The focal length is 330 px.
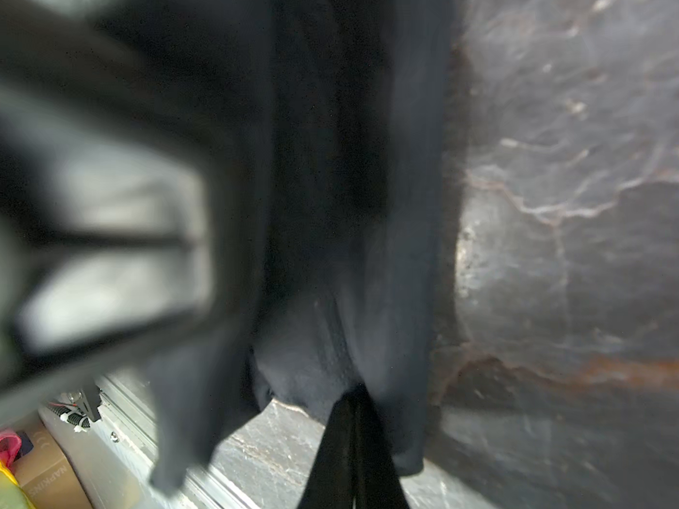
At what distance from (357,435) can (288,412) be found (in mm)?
57

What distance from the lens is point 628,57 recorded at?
0.137 ft

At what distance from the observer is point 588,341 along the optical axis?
58 millimetres

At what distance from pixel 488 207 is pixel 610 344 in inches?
1.22

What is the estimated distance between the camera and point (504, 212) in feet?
0.192

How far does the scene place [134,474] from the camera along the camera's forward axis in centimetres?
32.8

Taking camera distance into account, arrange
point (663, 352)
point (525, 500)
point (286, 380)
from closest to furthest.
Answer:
point (663, 352) < point (525, 500) < point (286, 380)

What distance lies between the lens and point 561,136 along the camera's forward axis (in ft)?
0.162

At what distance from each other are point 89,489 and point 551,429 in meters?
0.770

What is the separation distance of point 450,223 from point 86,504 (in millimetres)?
844

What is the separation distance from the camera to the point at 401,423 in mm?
88

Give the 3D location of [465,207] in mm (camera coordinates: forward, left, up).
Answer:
(62, -25, 9)

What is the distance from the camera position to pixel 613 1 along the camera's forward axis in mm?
41

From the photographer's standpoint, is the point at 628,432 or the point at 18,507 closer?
the point at 628,432

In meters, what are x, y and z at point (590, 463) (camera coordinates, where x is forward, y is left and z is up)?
(0.066, -0.052, -0.040)

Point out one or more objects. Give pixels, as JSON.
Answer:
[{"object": "napkin", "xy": [326, 210]}]

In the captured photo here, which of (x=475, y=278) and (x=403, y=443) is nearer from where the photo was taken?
(x=475, y=278)

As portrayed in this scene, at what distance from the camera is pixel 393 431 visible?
0.293 feet
